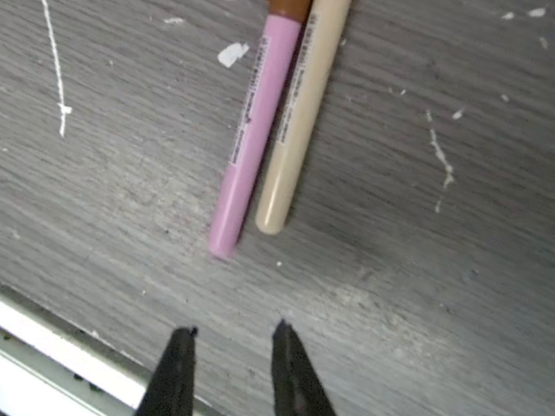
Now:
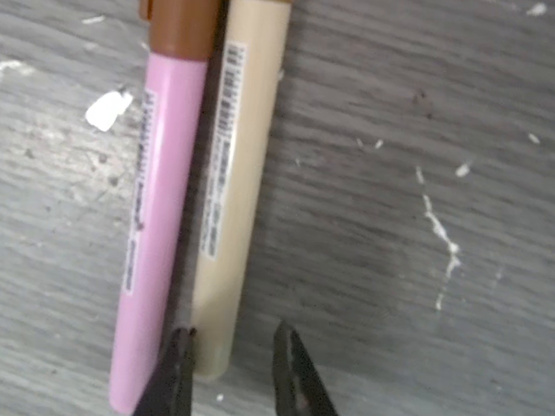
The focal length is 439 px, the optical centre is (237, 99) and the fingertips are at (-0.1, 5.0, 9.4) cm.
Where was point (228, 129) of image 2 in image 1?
[304, 62]
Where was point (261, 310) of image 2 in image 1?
[312, 199]
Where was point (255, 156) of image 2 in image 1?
[323, 83]
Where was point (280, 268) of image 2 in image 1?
[330, 171]
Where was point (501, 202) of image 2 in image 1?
[483, 139]
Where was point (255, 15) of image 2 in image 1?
out of view
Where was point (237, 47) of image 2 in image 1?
[316, 14]
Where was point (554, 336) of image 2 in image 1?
[518, 241]
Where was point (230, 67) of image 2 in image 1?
[311, 26]
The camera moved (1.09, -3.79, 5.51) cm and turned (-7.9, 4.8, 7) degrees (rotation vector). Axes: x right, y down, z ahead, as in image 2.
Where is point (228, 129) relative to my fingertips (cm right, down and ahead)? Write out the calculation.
Match in image 1: (304, 62)
Lens distortion: small
Corrected for the turn = (304, 62) rotated by (7.9, -4.8, -7) degrees = (259, -5)
Parallax in y = -5 - 129 = -134 px
Pixels from centre = -5 - 99 = -104 px
Depth = (focal length × move down - pixels from centre × move ahead) / parallax = (439 × (-3.79) - (-104) × 5.51) / (-134) = (-1663.81 - (-573.04)) / (-134) = -1090.77 / (-134) = 8.1 cm
Right of the camera = (x - centre x) × depth / focal length = (228 - 237) × 8.1 / 439 = -0.2 cm
Down from the camera = (y - centre y) × depth / focal length = (129 - 99) × 8.1 / 439 = 0.6 cm
Offset = (right, down, depth) - fingertips = (-0.2, 0.6, 8.1) - (-0.1, 5.0, 9.4) = (-0.1, -4.4, -1.3) cm
Would closing now pinch that exact spot? no
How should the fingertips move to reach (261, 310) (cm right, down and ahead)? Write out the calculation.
Match in image 1: (312, 199)
Lens distortion: small
Corrected for the turn = (312, 199) rotated by (7.9, -4.8, -7) degrees = (281, 129)
Parallax in y = 129 - 310 = -181 px
Pixels from centre = 129 - 99 = 30 px
Depth = (focal length × move down - pixels from centre × move ahead) / parallax = (439 × (-3.79) - 30 × 5.51) / (-181) = (-1663.81 - 165.3) / (-181) = -1829.11 / (-181) = 10.1 cm
Right of the camera ≈ 0.6 cm
Down from the camera ≈ 4.6 cm
Offset = (right, down, depth) - fingertips = (0.6, 4.6, 10.1) - (-0.1, 5.0, 9.4) = (0.7, -0.4, 0.7) cm
Would closing now pinch that exact spot? maybe
